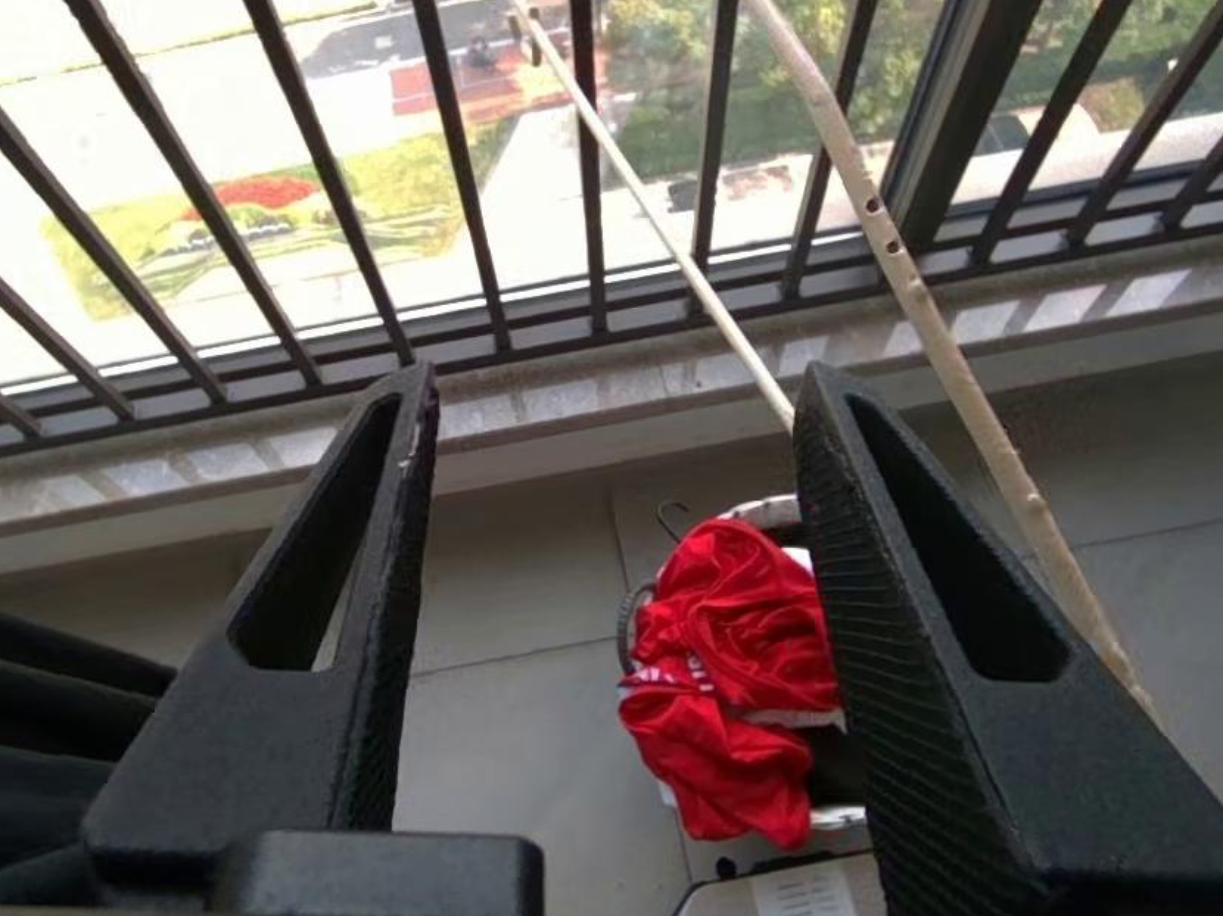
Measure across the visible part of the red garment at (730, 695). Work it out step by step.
Actual size: about 32.9 cm
Edges: (705, 839), (760, 531)
Apparent size = sqrt((760 - 705)^2 + (839 - 531)^2) = 313 px
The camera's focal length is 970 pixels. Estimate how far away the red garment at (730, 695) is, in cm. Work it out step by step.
Distance = focal length * actual size / apparent size = 970 * 32.9 / 313 = 102.0 cm
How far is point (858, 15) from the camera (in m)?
0.879
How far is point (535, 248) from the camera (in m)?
1.164
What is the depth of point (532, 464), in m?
1.425
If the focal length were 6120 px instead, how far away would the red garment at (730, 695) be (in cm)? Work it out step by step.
Distance = focal length * actual size / apparent size = 6120 * 32.9 / 313 = 643.3 cm
